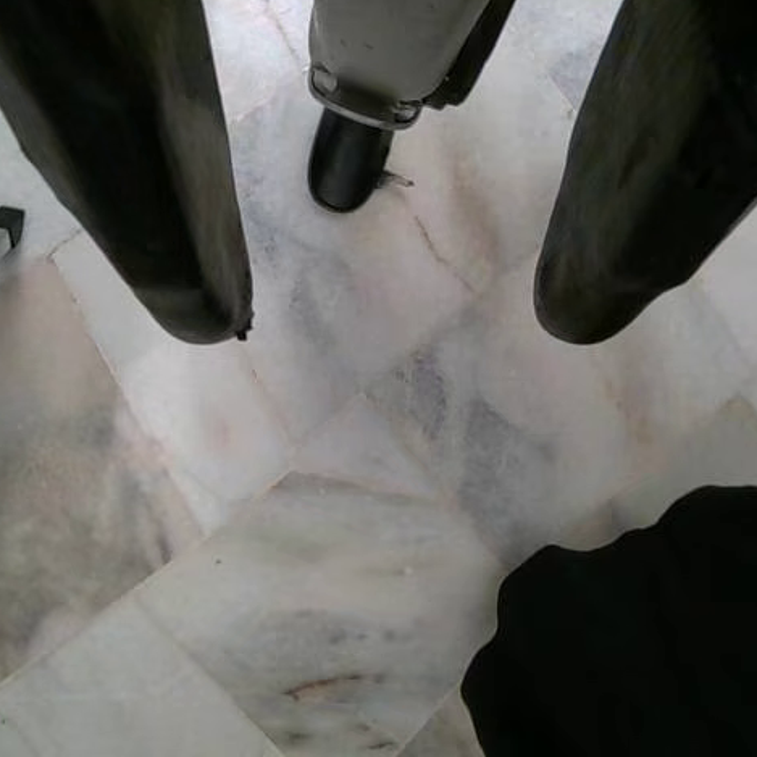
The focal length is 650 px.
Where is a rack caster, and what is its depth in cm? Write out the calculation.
Pixel: (349, 152)
Endpoints: (310, 153), (382, 177)
Span in pixels = √((382 - 310)² + (177 - 153)²) = 76 px
True span ≈ 7.0 cm
Depth = focal length × true span / span in pixels = 650 × 7.0 / 76 = 59.9 cm
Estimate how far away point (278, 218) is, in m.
0.627
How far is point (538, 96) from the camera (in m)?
0.640
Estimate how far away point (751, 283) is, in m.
0.704
